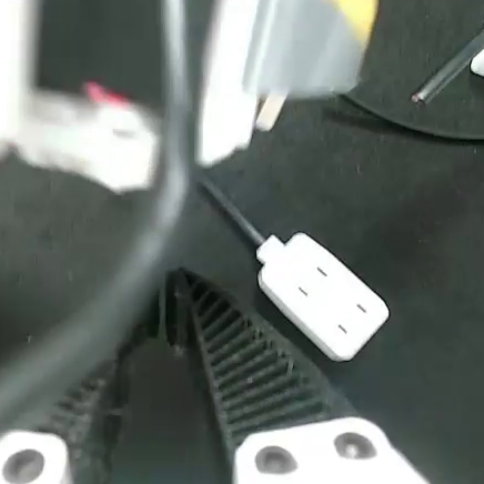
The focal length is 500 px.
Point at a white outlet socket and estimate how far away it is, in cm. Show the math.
Position in the image: (324, 296)
Endpoints: (262, 243), (369, 340)
Size in pixels = √((369 - 262)² + (340 - 243)²) = 144 px
Real size ≈ 5.8 cm
Depth = focal length × real size / size in pixels = 500 × 5.8 / 144 = 20.1 cm
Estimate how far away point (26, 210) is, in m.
0.23
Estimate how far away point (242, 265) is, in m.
0.23
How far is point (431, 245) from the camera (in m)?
0.24
